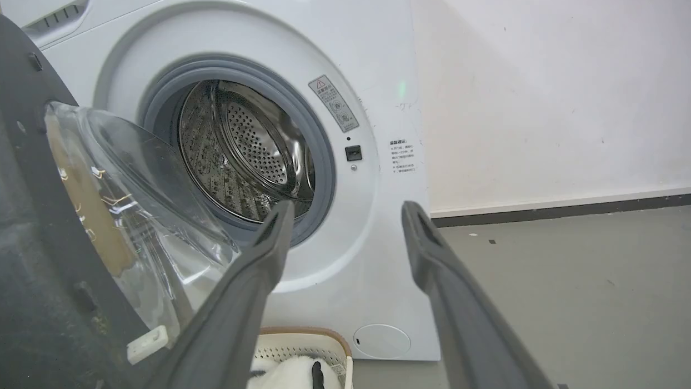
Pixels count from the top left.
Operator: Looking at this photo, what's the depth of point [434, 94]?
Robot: ~78.0 cm
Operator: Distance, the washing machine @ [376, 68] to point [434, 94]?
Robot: ~52.5 cm
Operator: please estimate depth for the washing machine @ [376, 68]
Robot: ~32.2 cm
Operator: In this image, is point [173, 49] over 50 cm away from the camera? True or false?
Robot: False
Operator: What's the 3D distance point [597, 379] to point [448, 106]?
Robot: ~68.9 cm
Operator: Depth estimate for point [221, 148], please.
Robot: ~80.4 cm
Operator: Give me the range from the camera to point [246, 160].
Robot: ~84.0 cm
